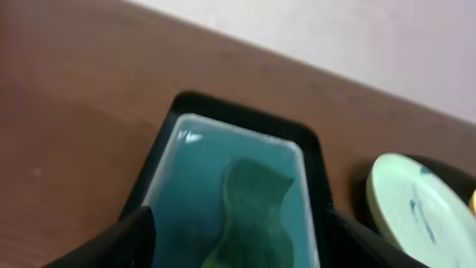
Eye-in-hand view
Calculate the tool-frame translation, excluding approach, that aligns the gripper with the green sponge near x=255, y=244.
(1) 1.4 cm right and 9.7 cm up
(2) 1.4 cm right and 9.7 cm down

2

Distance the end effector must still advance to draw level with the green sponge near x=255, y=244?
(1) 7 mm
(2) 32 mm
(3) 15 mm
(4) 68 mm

4

